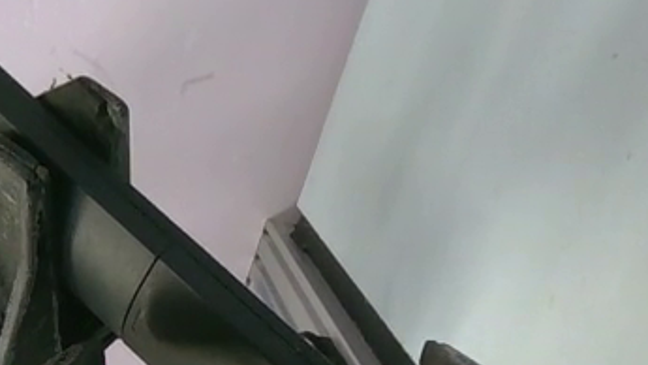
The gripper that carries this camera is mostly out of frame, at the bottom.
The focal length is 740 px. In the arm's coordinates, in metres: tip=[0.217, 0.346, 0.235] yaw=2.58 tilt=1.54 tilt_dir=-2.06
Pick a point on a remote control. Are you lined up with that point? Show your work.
Remote control: pixel (128, 260)
Where the gripper would land if lowered vertically: (261, 357)
Error right in the picture ≈ 0.001 m
Error up in the picture ≈ 0.016 m
Picture right, in the arm's axes = (cos(yaw), sin(yaw)) = (cos(2.58), sin(2.58)) = (-0.846, 0.533)
Picture up, in the arm's axes = (-sin(yaw), cos(yaw)) = (-0.533, -0.846)
Move = error right · picture right + error up · picture up = 0.001 · (-0.846, 0.533) + 0.016 · (-0.533, -0.846) = (-0.009, -0.013) m
Target = tip + move = (0.217, 0.346) + (-0.009, -0.013) = (0.208, 0.333) m
Distance to move = √((-0.009)² + (-0.013)²) = 0.016 m
Lined up (within 0.02 m)? 0.016 < 0.02, so yes
